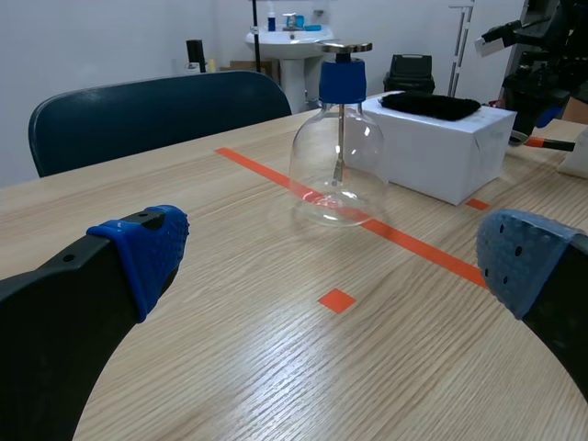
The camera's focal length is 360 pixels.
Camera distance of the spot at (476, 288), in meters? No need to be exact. 0.27 m.
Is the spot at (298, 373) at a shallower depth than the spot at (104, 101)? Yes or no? Yes.
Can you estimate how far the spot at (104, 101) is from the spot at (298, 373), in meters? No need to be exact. 0.50 m.
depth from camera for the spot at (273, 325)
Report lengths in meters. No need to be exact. 0.24 m.
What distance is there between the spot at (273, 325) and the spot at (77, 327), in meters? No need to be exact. 0.17 m.
